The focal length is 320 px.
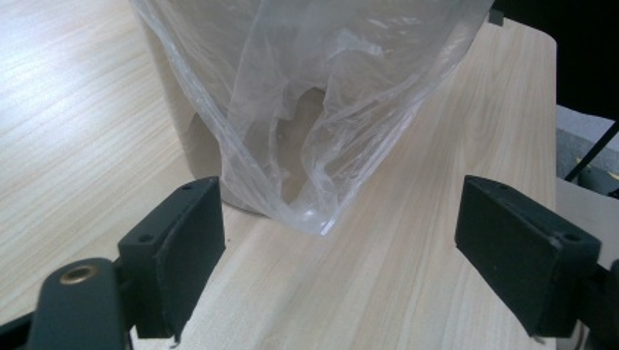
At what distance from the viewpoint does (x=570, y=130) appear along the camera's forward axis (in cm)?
144.7

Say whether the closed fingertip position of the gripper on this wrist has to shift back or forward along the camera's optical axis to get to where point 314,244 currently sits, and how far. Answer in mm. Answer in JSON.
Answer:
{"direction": "forward", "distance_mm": 87}

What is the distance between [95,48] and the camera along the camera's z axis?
0.279 meters

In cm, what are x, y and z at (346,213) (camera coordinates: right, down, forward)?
(2.5, 2.6, 21.7)

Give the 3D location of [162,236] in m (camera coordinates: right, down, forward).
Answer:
(-0.032, 0.013, 0.068)

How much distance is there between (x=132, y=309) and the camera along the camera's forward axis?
0.064m

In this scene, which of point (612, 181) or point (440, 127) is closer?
point (440, 127)

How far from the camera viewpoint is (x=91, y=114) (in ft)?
0.763

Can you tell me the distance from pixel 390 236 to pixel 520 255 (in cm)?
14.9

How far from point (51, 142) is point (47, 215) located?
0.059 meters

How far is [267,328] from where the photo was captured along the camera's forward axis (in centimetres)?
16.7

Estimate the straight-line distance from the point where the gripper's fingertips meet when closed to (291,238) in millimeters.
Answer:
95

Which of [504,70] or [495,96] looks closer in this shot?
[495,96]

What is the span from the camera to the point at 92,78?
25.5cm

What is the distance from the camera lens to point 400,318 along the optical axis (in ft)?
0.594

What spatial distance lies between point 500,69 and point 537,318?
388mm

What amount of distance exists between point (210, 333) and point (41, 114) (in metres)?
0.200

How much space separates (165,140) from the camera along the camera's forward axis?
229 millimetres

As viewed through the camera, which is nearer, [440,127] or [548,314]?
[548,314]

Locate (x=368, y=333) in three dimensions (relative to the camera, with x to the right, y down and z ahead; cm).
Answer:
(3.2, 8.7, 17.4)

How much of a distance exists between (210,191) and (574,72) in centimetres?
143.8

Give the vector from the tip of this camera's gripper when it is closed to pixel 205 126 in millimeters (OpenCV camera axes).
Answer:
(-67, -35, 61)

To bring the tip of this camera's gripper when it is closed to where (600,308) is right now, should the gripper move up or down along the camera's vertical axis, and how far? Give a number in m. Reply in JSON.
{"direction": "down", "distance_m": 0.017}

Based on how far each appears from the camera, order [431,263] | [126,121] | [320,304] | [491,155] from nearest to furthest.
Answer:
[320,304], [431,263], [126,121], [491,155]

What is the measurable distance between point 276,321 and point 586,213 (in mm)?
369

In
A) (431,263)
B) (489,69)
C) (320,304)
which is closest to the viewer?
(320,304)

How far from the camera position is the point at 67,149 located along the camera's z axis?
0.211 meters
